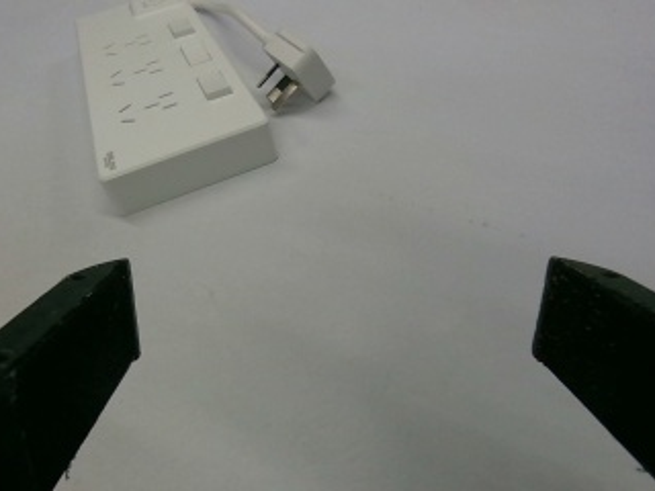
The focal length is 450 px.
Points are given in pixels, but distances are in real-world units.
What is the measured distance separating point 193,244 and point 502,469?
147 millimetres

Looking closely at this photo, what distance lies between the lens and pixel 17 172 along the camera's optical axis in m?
0.248

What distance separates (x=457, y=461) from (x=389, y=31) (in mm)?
278

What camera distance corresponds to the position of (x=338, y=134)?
244 millimetres

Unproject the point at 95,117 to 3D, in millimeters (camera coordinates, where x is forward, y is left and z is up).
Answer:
(234, 127, 70)

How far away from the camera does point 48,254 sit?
0.203 metres

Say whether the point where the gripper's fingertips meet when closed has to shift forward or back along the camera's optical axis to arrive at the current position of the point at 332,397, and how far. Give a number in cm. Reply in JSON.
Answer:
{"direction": "forward", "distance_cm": 3.8}

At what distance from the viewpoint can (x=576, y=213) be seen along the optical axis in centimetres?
19.5

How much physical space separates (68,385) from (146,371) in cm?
9.9

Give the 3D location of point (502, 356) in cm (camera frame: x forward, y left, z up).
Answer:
(15.6, -5.9, -3.8)

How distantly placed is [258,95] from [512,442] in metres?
0.230

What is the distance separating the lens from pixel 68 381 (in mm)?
69

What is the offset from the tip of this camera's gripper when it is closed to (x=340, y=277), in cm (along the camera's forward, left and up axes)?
(7.0, -0.4, -0.4)

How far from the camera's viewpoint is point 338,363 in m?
0.158

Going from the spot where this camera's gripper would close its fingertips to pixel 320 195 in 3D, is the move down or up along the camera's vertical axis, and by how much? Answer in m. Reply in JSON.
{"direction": "up", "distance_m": 0.033}

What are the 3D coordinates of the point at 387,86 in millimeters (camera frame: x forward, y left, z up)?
(269, -36, 95)

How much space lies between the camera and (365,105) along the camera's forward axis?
0.258 metres

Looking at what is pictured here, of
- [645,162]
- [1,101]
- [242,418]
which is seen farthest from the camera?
[1,101]

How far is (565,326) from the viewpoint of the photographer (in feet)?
0.302

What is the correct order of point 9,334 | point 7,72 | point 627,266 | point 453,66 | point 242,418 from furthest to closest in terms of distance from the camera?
point 7,72, point 453,66, point 627,266, point 242,418, point 9,334

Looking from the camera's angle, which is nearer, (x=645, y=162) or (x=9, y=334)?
(x=9, y=334)

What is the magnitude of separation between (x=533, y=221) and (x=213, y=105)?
0.532 ft

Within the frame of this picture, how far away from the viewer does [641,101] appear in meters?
0.240

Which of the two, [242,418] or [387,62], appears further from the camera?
[387,62]

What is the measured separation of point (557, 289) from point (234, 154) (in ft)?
0.542

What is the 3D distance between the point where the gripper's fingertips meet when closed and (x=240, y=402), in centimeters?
6.7

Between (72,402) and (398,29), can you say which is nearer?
(72,402)
